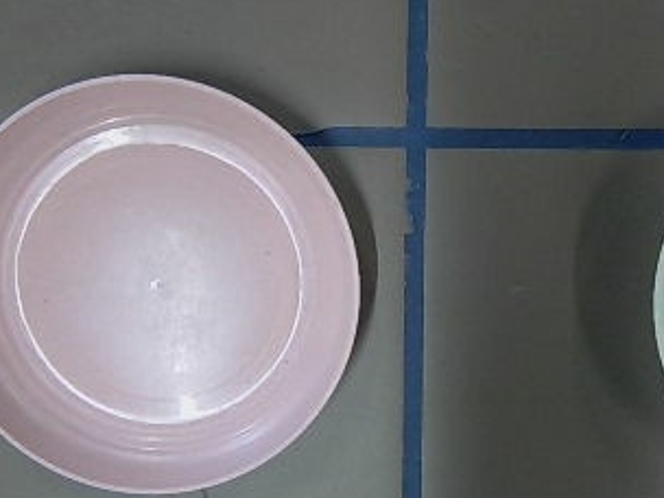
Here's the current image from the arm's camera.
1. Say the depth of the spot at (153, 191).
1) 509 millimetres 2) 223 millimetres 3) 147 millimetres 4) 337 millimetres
1
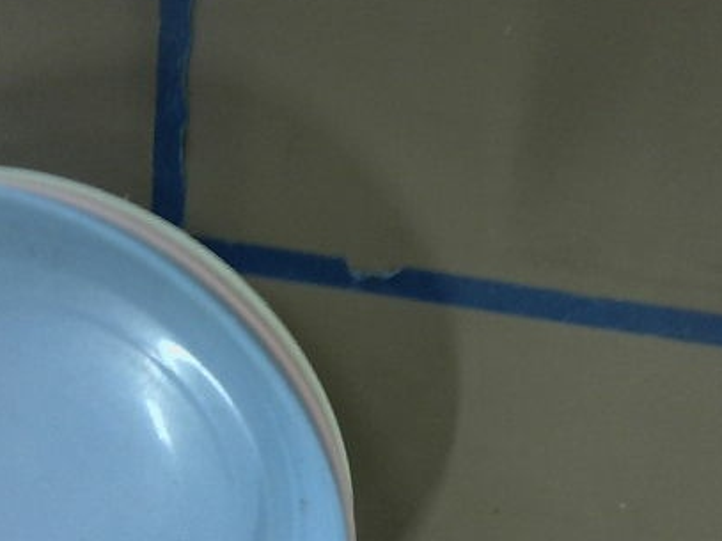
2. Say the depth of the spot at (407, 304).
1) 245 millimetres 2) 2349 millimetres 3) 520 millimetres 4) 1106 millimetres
1
